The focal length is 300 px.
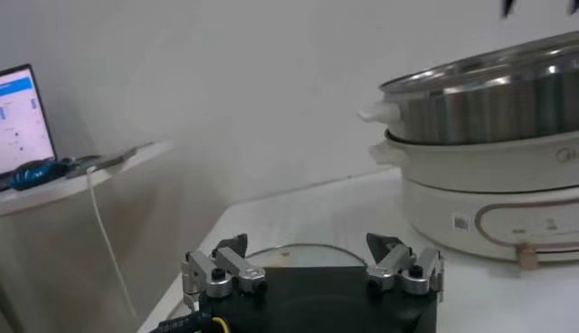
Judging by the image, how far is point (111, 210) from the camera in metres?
0.828

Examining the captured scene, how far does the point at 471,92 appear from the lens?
0.286m

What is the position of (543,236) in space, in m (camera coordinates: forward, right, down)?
(0.298, 0.254, 0.068)

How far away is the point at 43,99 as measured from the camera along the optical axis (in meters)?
0.752

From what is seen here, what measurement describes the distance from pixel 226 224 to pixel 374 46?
51.9 cm

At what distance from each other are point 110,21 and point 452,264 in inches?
33.05

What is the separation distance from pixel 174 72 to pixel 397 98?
556mm

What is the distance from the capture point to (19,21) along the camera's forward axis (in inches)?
27.72

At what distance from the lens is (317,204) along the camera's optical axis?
25.28 inches

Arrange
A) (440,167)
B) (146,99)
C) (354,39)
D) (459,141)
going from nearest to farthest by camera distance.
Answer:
(459,141) < (440,167) < (354,39) < (146,99)

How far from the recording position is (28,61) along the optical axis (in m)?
0.729

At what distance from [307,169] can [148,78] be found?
0.447 metres

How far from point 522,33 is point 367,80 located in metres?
0.332

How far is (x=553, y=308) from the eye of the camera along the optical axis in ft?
0.892

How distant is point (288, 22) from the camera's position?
0.661m

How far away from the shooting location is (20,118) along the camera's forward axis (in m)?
0.683

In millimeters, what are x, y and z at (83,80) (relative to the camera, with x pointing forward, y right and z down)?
(732, -519, -219)

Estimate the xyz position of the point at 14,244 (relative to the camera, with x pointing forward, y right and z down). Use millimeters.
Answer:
(917, -867, 234)

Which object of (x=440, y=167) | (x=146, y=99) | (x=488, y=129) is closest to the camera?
(x=488, y=129)

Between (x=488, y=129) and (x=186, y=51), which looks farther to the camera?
(x=186, y=51)

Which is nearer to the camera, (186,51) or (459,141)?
(459,141)

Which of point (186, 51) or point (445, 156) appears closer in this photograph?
point (445, 156)

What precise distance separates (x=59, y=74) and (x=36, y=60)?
6.1 centimetres
